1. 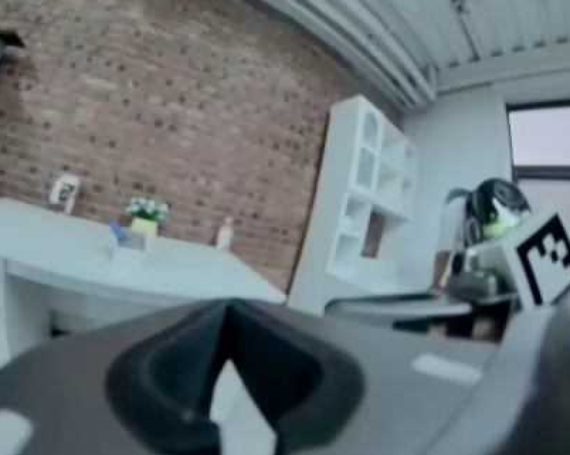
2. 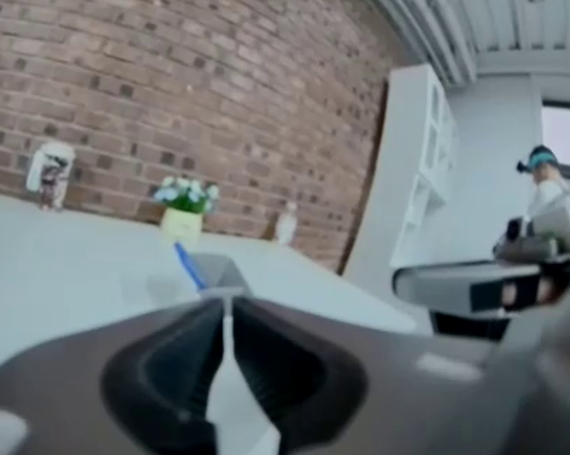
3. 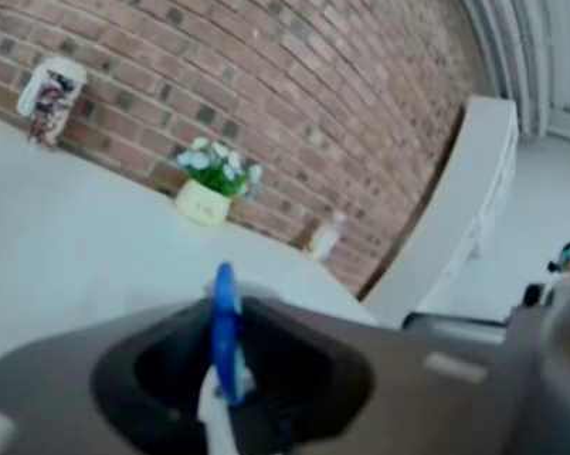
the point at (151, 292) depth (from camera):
0.21 m
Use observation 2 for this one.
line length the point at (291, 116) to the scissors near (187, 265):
0.79 m
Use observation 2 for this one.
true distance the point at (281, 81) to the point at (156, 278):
0.82 m
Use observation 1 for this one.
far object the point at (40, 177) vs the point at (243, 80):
the point at (243, 80)
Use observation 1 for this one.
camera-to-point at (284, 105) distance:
1.28 m
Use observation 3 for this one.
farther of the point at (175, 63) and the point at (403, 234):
the point at (403, 234)
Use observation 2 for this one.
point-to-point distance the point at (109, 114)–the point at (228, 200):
0.50 m
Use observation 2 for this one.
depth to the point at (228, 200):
0.76 m
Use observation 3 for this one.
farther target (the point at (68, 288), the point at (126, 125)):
the point at (126, 125)
